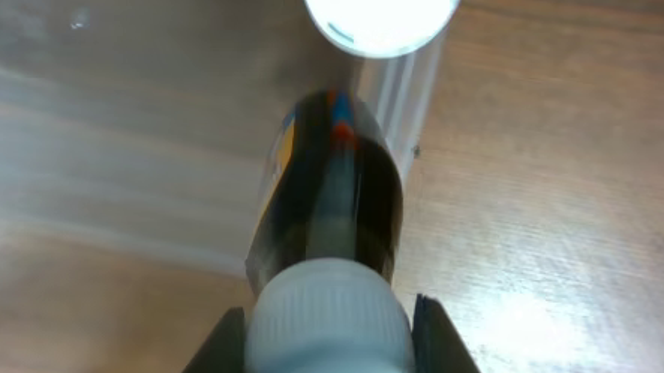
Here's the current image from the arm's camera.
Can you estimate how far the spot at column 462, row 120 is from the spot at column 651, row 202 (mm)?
111
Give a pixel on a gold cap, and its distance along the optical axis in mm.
not found
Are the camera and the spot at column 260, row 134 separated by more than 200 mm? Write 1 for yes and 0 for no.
1
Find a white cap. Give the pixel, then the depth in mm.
column 332, row 343, 75 mm
